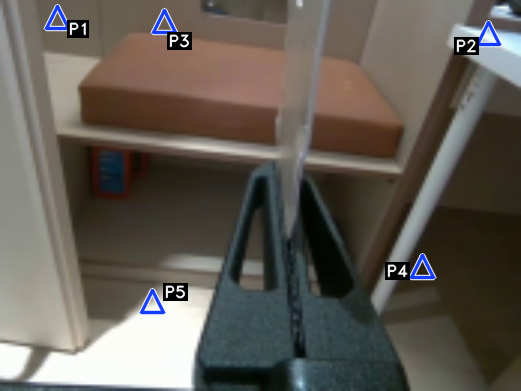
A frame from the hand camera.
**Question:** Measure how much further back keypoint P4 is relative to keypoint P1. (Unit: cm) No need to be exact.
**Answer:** 17

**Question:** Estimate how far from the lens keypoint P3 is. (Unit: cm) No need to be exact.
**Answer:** 111

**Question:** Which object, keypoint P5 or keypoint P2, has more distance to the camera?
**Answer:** keypoint P5

